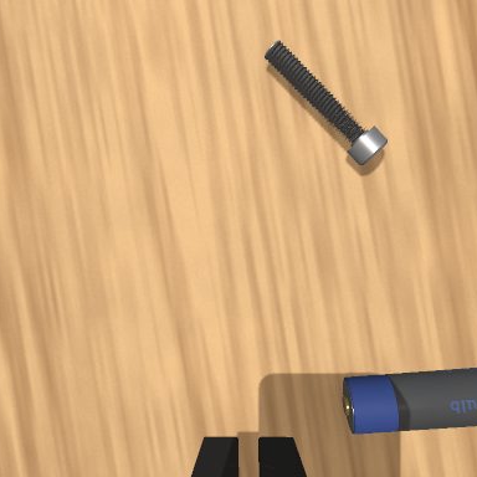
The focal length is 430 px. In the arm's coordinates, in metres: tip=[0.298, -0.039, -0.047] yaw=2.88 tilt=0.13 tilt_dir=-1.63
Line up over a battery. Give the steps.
Battery: pixel (449, 399)
Where the gripper would land: (251, 400)
Offset right in the picture ≈ 0.063 m
Offset up in the picture ≈ 0.008 m
Picture right, in the arm's axes = (cos(yaw), sin(yaw)) = (cos(2.88), sin(2.88)) = (-0.966, 0.259)
Picture up, in the arm's axes = (-sin(yaw), cos(yaw)) = (-0.259, -0.966)
Move = offset right * picture right + offset up * picture up = 0.063 * (-0.966, 0.259) + 0.008 * (-0.259, -0.966) = (-0.063, 0.009) m
Target = tip + move = (0.298, -0.039) + (-0.063, 0.009) = (0.235, -0.030) m
Length of the move = sqrt((-0.063)^2 + 0.009^2) = 0.064 m
Lined up to begin with (within 0.02 m)? 0.064 >= 0.02, so no
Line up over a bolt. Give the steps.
Bolt: pixel (326, 104)
Where the gripper would land: (251, 400)
Offset right in the picture ≈ 0.027 m
Offset up in the picture ≈ 0.105 m
Picture right, in the arm's axes = (cos(yaw), sin(yaw)) = (cos(2.88), sin(2.88)) = (-0.966, 0.259)
Picture up, in the arm's axes = (-sin(yaw), cos(yaw)) = (-0.259, -0.966)
Move = offset right * picture right + offset up * picture up = 0.027 * (-0.966, 0.259) + 0.105 * (-0.259, -0.966) = (-0.053, -0.094) m
Target = tip + move = (0.298, -0.039) + (-0.053, -0.094) = (0.245, -0.133) m
Length of the move = sqrt((-0.053)^2 + (-0.094)^2) = 0.108 m
Lined up to begin with (within 0.02 m)? 0.108 >= 0.02, so no
